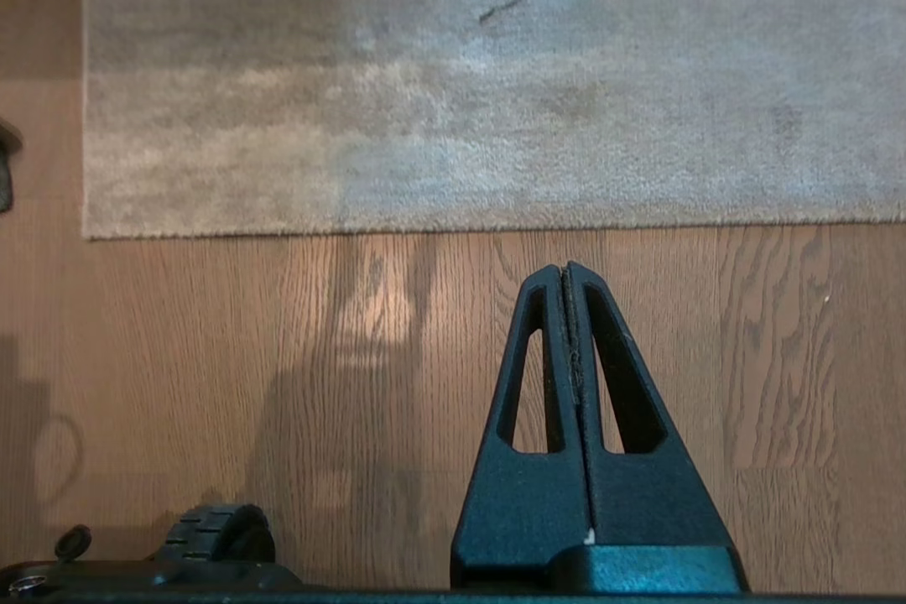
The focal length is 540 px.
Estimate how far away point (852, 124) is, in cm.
59.1
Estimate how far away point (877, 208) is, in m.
0.589
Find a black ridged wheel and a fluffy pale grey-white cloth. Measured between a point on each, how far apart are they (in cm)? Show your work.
Black ridged wheel: at (220, 533), depth ≈ 50.3 cm
Fluffy pale grey-white cloth: at (299, 116), depth ≈ 60.9 cm
Offset in the image plane ≈ 42.9 cm
Depth offset = 60.9 - 50.3 = 10.6 cm
Distance = √(offset in the image plane² + depth offset²) = √(42.9² + 10.6²) = 44.2 cm
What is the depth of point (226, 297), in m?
0.616
